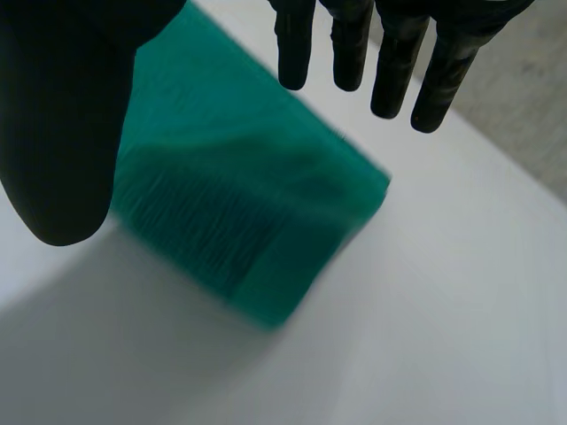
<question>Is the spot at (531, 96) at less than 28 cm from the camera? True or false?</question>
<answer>False.</answer>
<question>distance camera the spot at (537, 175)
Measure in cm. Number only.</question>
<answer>55.5</answer>
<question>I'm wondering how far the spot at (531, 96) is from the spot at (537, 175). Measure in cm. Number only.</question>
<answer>12.7</answer>
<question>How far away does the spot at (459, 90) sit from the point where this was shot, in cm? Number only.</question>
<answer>55.7</answer>
